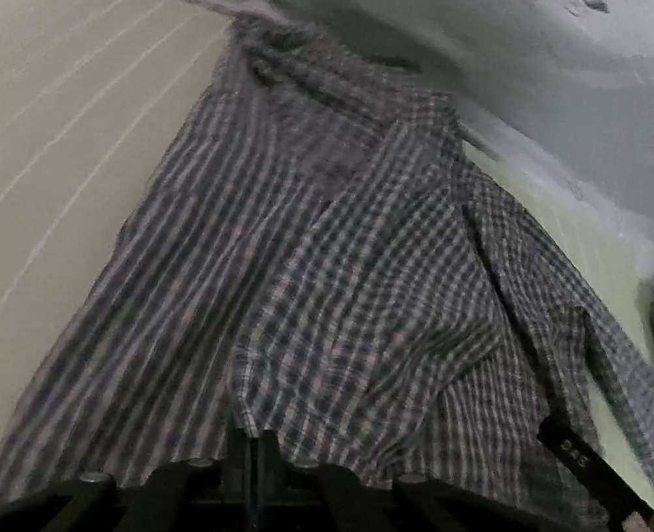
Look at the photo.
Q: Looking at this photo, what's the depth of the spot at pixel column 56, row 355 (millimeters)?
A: approximately 197 millimeters
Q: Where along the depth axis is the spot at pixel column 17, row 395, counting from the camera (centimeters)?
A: approximately 18.1 centimeters
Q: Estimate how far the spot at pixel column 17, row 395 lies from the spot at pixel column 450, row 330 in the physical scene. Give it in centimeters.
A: approximately 25.1 centimeters
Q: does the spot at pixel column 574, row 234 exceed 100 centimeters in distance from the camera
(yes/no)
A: no
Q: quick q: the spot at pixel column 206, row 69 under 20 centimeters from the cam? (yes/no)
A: no
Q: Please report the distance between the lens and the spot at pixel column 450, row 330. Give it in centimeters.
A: approximately 30.5 centimeters
